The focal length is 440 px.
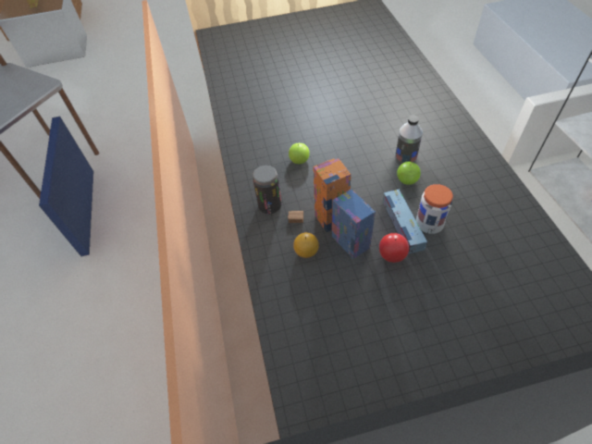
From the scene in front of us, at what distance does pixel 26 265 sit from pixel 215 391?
1.289m

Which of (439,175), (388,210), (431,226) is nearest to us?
(431,226)

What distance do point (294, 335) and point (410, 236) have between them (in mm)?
402

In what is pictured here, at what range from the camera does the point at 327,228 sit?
4.011ft

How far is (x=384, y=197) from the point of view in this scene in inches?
49.87

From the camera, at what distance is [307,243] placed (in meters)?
1.145

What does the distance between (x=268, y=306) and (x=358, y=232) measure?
0.294 meters

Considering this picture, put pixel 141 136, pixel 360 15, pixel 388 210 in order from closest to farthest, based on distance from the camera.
pixel 388 210 → pixel 360 15 → pixel 141 136

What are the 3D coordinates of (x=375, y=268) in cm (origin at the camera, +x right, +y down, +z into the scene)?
(20.9, 12.4, 115.7)

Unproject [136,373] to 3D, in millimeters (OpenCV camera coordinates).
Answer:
(-612, 580, 1677)

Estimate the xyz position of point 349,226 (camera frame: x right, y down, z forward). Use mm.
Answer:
(133, 10, 1094)

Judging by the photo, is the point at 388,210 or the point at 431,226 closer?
the point at 431,226

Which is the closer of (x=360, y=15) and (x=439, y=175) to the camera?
(x=439, y=175)

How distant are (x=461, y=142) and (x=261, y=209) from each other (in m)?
0.692

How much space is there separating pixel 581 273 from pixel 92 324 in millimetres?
1742

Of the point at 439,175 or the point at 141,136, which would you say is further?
the point at 141,136

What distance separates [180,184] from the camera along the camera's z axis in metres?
1.556

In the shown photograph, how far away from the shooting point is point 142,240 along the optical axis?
2061 millimetres

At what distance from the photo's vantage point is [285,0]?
194.5 centimetres

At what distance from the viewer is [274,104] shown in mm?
1596

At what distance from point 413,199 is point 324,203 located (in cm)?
30.6

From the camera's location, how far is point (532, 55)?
2363mm

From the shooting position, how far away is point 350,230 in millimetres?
1103
